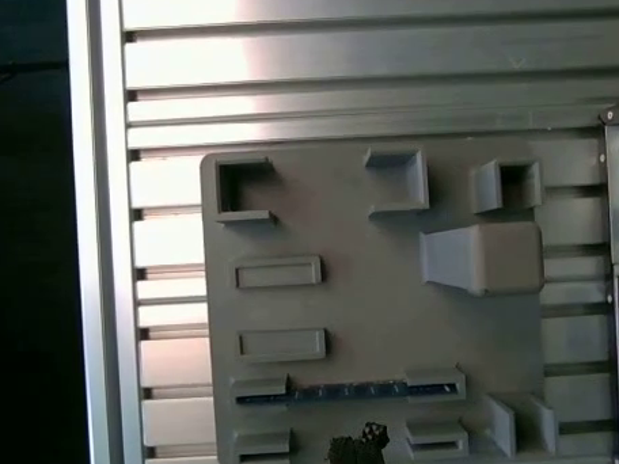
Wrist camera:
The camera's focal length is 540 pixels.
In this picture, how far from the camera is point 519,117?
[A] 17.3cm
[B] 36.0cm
B

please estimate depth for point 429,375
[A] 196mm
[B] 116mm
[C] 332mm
C

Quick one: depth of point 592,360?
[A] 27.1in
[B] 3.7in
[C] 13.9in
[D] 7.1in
C

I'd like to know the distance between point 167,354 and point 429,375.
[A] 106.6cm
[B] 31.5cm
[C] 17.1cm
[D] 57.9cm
C

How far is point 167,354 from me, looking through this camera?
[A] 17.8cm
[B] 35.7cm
B

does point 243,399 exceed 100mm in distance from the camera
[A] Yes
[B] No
A

